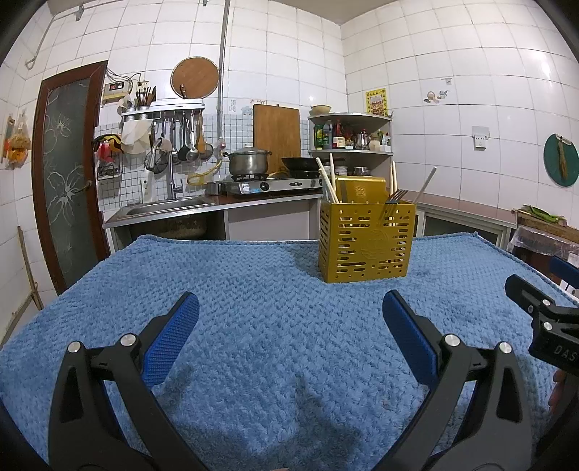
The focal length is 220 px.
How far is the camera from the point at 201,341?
0.710 ft

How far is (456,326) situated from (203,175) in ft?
5.15

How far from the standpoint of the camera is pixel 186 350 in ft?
0.65

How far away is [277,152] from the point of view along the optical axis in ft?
5.66

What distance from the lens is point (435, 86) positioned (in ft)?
3.98

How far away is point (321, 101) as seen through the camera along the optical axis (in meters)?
1.87

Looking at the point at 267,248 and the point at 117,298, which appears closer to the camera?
the point at 117,298

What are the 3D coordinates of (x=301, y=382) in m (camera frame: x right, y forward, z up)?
(0.011, 0.171, -0.138)

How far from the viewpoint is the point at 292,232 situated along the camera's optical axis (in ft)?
4.57

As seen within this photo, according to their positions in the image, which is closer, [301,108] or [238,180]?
[238,180]

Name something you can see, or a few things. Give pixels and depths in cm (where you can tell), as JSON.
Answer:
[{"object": "fork", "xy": [396, 197]}, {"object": "blue towel", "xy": [253, 290], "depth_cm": 32.8}, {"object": "pot", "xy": [250, 163], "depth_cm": 126.4}, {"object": "pale utensil handle", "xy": [425, 184]}, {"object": "sink", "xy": [170, 207]}, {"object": "yellow slotted utensil holder", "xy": [366, 244], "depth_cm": 33.3}]

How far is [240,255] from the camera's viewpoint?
1.510 feet

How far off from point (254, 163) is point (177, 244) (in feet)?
2.89

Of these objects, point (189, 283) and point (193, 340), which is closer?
point (193, 340)

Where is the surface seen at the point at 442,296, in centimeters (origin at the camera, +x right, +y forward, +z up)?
(24.0, 28.1, -10.2)

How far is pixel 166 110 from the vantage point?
1.15m

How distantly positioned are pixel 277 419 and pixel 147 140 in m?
1.48

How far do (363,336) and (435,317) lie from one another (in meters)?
0.11
